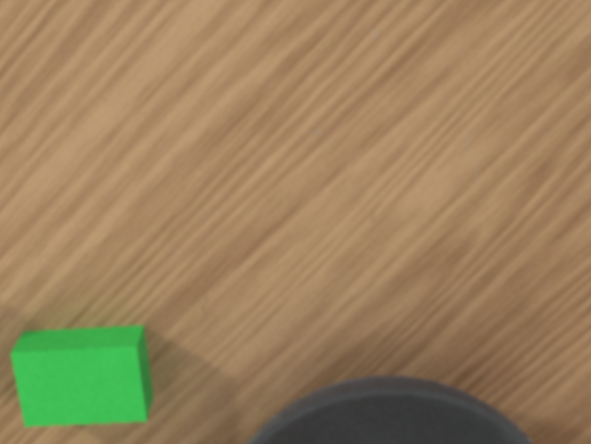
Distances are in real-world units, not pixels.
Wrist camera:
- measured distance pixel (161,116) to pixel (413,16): 4.4 inches
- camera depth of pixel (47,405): 17.3 inches
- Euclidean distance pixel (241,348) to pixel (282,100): 4.6 inches
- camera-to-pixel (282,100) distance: 16.3 inches
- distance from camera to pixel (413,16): 15.9 inches
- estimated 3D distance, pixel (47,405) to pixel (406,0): 9.3 inches
